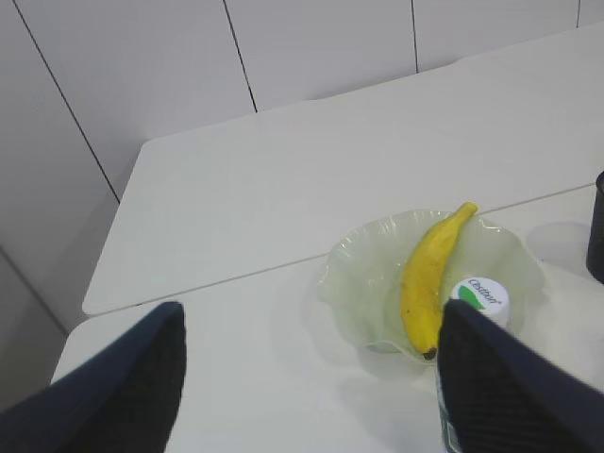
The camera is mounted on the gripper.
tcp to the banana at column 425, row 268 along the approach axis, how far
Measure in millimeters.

332 mm

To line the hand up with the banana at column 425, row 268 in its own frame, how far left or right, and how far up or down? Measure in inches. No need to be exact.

Right 5 in, down 6 in

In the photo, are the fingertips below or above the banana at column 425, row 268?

Below

